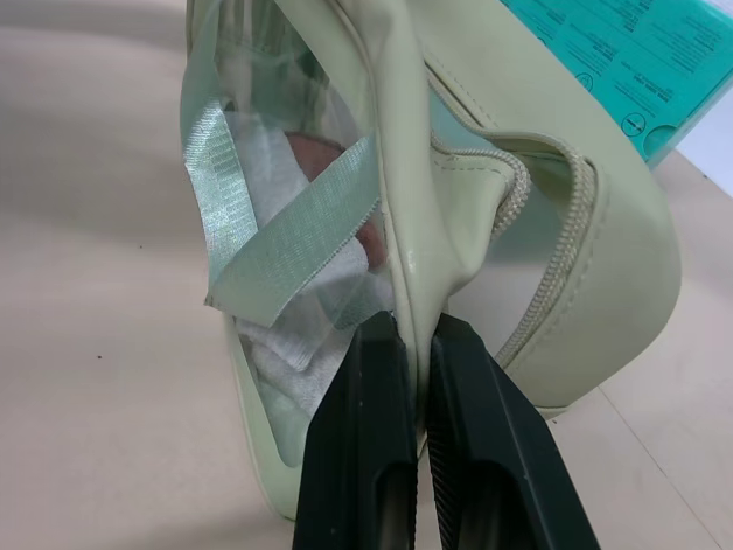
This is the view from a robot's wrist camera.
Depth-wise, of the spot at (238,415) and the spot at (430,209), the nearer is the spot at (430,209).
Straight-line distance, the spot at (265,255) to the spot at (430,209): 2 inches.
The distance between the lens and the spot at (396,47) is 4 inches.
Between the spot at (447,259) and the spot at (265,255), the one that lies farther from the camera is the spot at (265,255).
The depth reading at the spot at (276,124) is 8 inches.
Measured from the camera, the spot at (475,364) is 3 inches away.
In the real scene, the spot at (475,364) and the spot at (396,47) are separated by 3 inches, point to point.
